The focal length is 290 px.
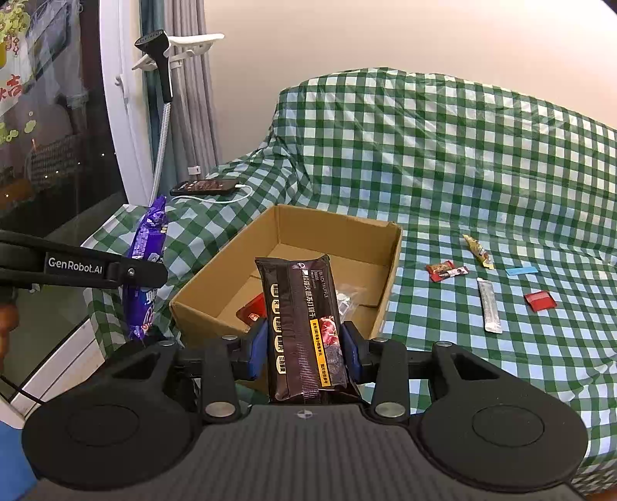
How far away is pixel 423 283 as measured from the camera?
1.877 ft

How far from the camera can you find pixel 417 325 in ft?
1.574

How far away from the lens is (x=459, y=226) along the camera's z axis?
2.365ft

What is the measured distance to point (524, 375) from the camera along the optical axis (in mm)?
348

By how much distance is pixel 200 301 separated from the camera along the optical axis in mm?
428

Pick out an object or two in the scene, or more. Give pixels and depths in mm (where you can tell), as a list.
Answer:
- cardboard box [390, 278]
- black truffle pack [302, 328]: 134 mm

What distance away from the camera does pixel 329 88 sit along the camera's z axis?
2.424 ft

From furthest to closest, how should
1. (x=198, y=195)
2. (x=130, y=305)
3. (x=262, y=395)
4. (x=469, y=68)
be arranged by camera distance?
(x=469, y=68) → (x=198, y=195) → (x=262, y=395) → (x=130, y=305)

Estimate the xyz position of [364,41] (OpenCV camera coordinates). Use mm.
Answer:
(187, -705, 736)

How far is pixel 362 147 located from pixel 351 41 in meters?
0.405

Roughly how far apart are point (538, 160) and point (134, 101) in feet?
4.673

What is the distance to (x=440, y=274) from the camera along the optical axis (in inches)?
23.03

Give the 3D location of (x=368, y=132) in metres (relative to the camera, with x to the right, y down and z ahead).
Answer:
(0.172, -0.349, 0.743)

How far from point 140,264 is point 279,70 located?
3.294 ft

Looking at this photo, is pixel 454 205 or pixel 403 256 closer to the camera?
pixel 403 256

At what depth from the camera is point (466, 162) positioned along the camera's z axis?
2.188ft

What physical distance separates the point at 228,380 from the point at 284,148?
0.832 m

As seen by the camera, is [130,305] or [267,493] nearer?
[267,493]
